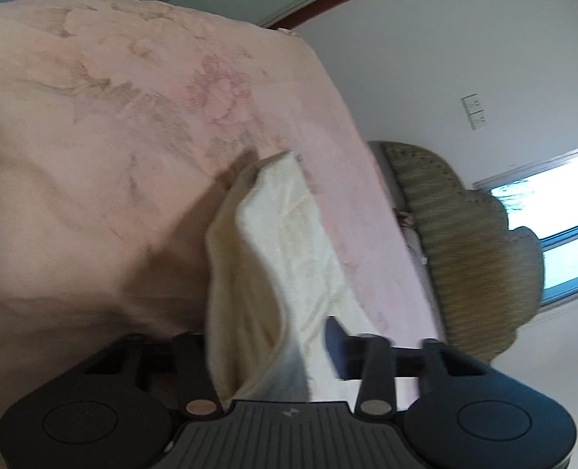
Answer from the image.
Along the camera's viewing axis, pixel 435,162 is 1.3 m out.
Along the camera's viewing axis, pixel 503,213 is 1.3 m out.
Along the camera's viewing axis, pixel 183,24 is 0.2 m out.
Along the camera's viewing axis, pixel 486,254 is 1.4 m out.
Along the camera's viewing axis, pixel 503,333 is 1.6 m out.
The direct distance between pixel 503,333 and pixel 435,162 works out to 1.4 m.
